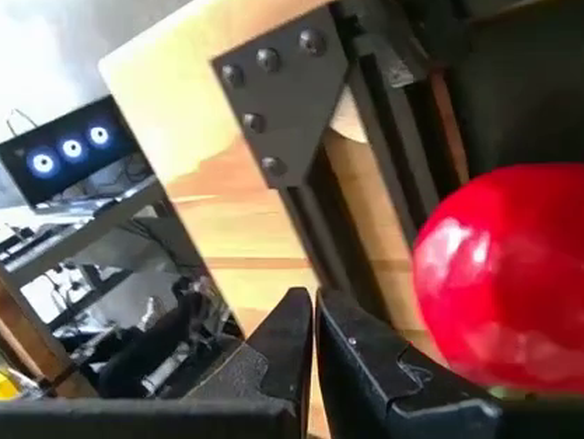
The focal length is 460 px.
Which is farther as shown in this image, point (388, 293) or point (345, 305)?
point (388, 293)

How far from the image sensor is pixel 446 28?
0.125 metres

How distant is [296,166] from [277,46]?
4.6 centimetres

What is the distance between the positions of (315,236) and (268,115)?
6.0 centimetres

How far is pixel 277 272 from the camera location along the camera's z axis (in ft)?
0.882

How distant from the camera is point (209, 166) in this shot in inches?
9.97

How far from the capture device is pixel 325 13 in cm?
14.3

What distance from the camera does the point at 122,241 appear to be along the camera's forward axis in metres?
1.866

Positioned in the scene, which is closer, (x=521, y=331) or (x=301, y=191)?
(x=521, y=331)

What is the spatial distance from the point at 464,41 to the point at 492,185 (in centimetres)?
4.0

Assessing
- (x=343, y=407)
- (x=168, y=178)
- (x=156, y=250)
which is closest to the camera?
(x=343, y=407)

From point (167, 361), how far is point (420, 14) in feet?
4.374

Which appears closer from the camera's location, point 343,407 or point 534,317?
point 343,407

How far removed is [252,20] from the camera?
186mm

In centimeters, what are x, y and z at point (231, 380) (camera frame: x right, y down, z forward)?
(-0.8, 2.2, 6.2)

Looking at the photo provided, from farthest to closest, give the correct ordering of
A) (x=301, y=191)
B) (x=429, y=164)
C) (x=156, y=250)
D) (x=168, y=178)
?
(x=156, y=250) → (x=168, y=178) → (x=301, y=191) → (x=429, y=164)

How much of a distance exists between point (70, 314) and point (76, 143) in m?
1.018

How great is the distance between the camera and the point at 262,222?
25.3 centimetres

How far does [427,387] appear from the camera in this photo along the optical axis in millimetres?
61

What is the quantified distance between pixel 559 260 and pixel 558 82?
6.2 centimetres

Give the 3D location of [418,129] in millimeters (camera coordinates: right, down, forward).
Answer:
(41, -30, 152)

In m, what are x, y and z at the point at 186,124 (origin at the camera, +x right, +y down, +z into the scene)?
(-0.057, -0.052, 0.244)

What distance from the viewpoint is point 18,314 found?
3.059 ft
